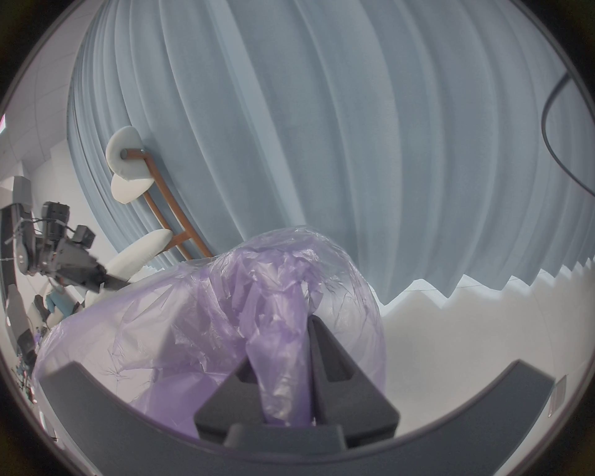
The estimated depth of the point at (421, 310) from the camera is 40.8 centimetres.
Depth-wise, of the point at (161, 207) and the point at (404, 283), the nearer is the point at (404, 283).
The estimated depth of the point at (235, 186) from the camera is 39.4 centimetres.
